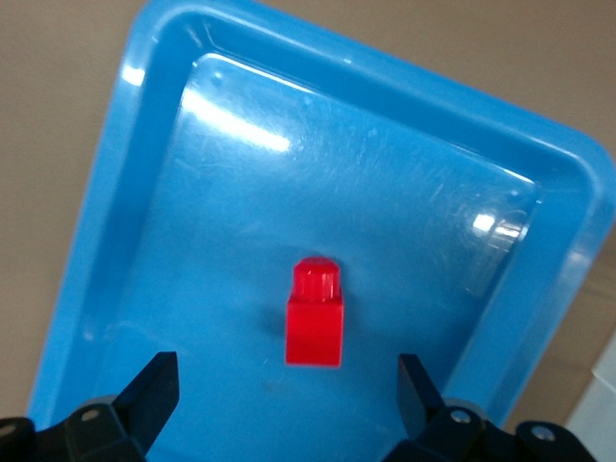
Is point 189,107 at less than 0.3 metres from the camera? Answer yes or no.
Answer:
Yes.
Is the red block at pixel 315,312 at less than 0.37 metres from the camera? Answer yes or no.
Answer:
Yes.
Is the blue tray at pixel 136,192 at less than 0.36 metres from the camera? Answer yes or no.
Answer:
Yes.
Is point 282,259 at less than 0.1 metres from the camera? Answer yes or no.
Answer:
No.
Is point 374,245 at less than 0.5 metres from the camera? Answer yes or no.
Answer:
Yes.
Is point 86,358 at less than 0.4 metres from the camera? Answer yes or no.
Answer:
Yes.
